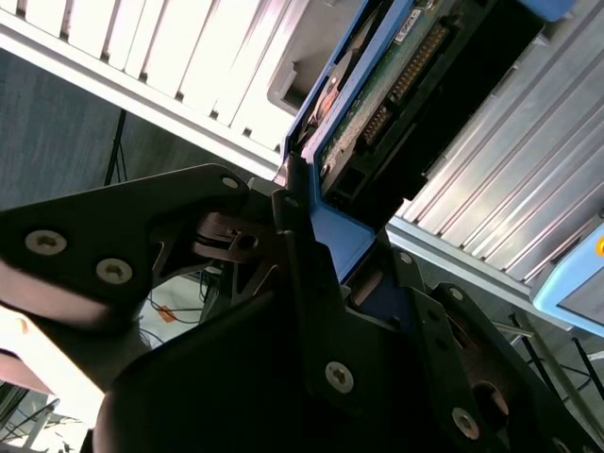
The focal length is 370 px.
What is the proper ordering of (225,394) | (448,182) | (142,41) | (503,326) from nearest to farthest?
(225,394), (142,41), (448,182), (503,326)

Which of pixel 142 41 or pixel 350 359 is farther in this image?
pixel 142 41

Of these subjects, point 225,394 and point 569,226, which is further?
point 569,226

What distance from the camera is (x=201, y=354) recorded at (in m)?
0.06

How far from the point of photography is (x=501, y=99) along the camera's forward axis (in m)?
0.40

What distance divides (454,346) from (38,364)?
3.45 inches

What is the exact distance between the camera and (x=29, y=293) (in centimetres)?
6.3

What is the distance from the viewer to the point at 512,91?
392 mm

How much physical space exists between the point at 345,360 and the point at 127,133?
4.370ft

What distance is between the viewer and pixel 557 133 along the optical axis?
0.42 meters

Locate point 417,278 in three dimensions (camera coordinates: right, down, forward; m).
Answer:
(0.037, 0.017, 0.119)

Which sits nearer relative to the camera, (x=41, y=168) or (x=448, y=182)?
(x=448, y=182)

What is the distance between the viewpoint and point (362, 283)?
0.425 feet

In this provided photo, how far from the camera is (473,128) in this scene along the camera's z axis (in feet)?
1.35

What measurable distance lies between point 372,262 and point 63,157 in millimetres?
1463

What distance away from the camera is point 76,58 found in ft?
1.22

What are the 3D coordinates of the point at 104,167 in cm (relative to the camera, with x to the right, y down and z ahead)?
(-69.3, -20.0, 130.8)

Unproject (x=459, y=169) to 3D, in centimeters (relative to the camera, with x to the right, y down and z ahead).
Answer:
(18.7, -6.5, 43.9)

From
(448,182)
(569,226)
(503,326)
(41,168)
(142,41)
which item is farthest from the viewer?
(503,326)

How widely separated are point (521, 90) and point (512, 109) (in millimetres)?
20

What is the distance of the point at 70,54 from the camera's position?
1.213 feet

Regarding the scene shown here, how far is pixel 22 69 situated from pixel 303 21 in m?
1.20

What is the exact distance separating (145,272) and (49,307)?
0.054 feet
